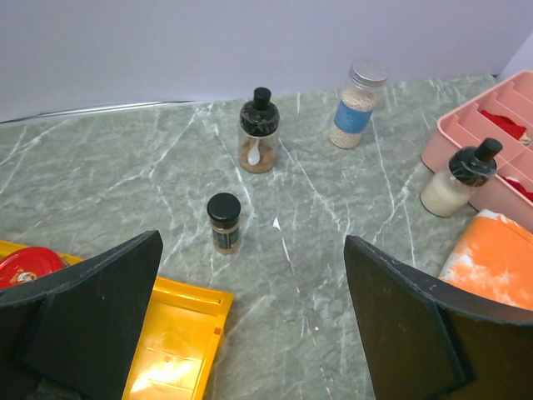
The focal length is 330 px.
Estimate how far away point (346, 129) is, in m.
0.56
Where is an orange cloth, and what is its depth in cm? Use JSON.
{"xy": [489, 264], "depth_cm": 44.6}
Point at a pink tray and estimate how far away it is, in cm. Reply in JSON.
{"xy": [463, 127], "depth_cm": 58.4}
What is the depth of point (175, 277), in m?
0.45
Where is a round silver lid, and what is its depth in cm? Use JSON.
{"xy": [367, 72], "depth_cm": 48.0}
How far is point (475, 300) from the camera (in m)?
0.08
